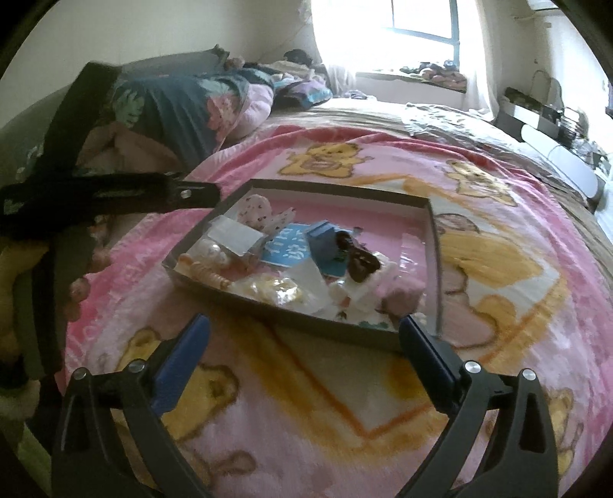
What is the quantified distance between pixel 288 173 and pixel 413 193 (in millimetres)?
257

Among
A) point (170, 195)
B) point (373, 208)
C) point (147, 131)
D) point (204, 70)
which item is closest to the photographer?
point (170, 195)

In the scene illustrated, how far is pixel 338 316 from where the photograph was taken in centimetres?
22.2

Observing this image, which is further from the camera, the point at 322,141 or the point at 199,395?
the point at 322,141

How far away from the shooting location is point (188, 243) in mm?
288

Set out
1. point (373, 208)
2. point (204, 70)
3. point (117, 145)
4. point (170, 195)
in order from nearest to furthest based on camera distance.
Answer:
point (170, 195)
point (373, 208)
point (117, 145)
point (204, 70)

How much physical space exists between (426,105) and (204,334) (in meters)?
1.780

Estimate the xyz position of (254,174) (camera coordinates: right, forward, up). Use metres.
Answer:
(-0.110, 0.491, 0.169)

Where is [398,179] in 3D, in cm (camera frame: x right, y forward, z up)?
(18.9, 42.8, 14.4)

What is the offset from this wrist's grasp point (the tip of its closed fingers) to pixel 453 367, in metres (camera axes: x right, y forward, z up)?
(0.054, -0.063, -0.006)

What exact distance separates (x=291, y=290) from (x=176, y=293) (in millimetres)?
152

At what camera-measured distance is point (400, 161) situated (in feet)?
1.633

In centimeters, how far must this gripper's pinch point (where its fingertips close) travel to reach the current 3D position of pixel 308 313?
9.4

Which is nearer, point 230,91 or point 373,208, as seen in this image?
point 373,208

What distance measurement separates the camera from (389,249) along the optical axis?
11.18 inches

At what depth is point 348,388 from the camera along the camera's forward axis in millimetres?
168

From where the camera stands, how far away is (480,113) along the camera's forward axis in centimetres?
167.6

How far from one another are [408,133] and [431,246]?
65.2 centimetres

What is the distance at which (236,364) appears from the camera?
7.48 inches

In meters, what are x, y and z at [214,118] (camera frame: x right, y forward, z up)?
(-0.226, 0.495, 0.337)

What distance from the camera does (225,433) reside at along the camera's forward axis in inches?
5.42

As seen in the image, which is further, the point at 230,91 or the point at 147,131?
the point at 230,91

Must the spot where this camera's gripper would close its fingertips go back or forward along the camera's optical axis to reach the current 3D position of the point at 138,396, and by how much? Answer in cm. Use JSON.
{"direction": "back", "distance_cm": 8.0}

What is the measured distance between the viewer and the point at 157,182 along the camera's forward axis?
0.098 m

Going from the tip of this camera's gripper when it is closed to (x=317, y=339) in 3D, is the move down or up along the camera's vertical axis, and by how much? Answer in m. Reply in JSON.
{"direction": "down", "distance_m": 0.044}

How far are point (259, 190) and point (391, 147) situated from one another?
0.394m

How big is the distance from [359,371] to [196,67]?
208.2 cm
